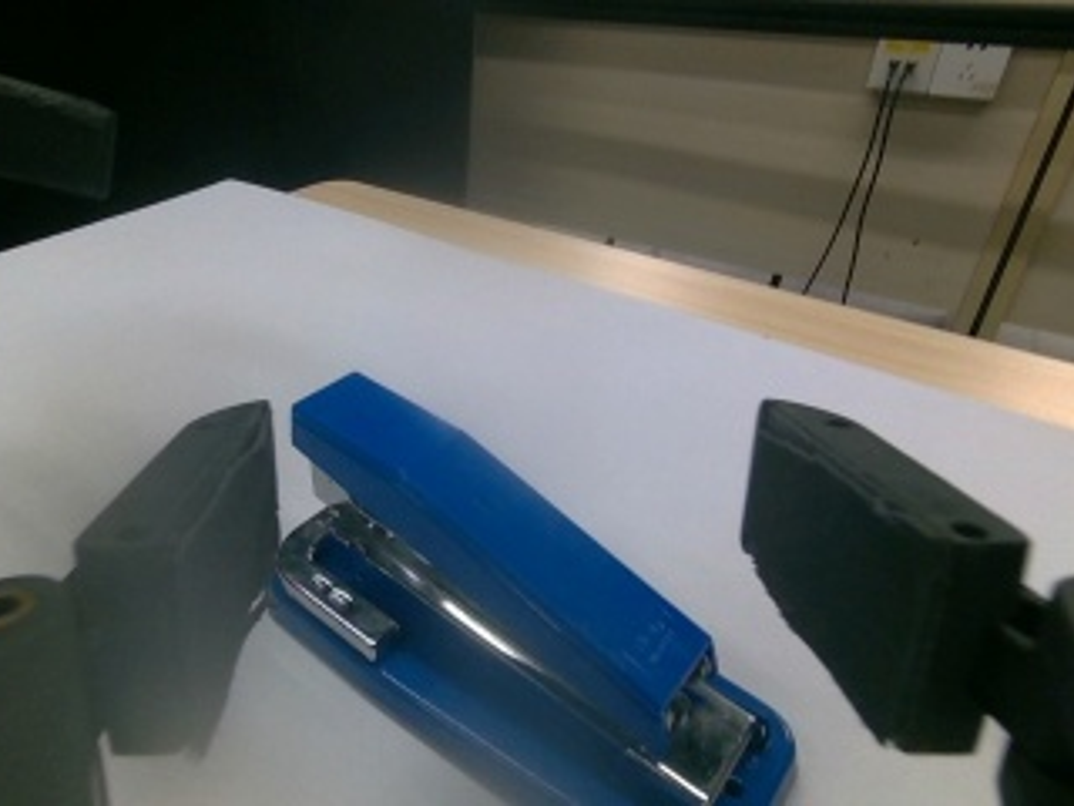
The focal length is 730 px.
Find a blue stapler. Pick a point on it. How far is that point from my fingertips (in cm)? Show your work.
Where the fingertips would meet: pixel (506, 444), depth: about 11.2 cm
Blue stapler: pixel (448, 589), depth: about 17.3 cm
Ahead = object depth - fingertip depth = 17.3 - 11.2 = 6.1 cm
Right of the fingertips: about -0.9 cm
Down from the fingertips: about 3.8 cm
Straight-line distance = sqrt(ahead^2 + right^2 + down^2) = sqrt(6.1^2 + (-0.9)^2 + 3.8^2) = 7.2 cm
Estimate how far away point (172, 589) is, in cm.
6.8
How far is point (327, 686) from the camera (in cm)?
18.2
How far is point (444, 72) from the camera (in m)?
1.164
